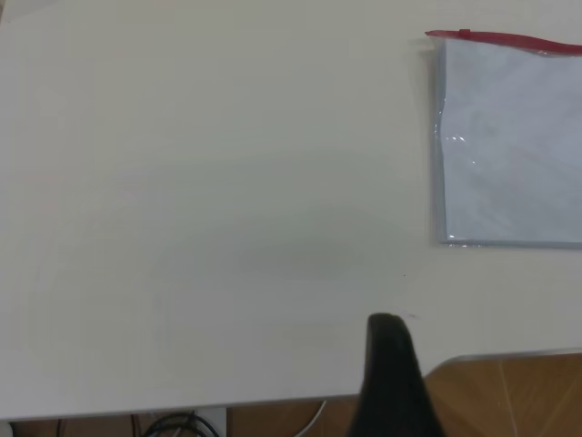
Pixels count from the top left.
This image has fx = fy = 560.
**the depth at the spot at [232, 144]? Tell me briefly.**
Roughly 55.5 centimetres from the viewpoint.

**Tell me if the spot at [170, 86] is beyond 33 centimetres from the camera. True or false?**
True

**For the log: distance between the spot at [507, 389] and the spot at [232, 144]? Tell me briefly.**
Estimated: 98.6 centimetres.

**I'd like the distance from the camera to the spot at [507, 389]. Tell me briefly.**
Estimated at 125.3 centimetres.

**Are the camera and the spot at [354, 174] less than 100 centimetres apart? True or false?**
True

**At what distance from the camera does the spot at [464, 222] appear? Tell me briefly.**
51.3 centimetres from the camera.

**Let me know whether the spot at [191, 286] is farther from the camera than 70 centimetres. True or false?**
False

